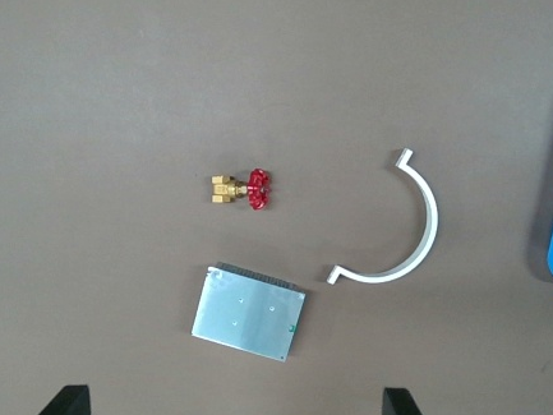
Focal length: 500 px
Q: Please determine how far apart point 434,147 and point 317,164 are. Give it in meters. Tell me briefly.
A: Approximately 0.15m.
Q: Are the camera and point 317,164 more than 1m apart? True or false?
A: false
Q: How far away from the viewer does point 531,111 sit in meters? Answer in a sentence.
A: It's roughly 0.63m from the lens.
Q: How far from the camera would you say point 203,201 is in meters? Answer in a sentence.
A: The camera is 0.66m from point 203,201.
Q: So how far away from us is point 434,147 in this picture in meters? Answer in a sentence.
A: That's 0.64m.
Q: Tell me the distance from the viewpoint to point 286,153. Give it in meters. Tell me briefly.
A: 0.65m or so.
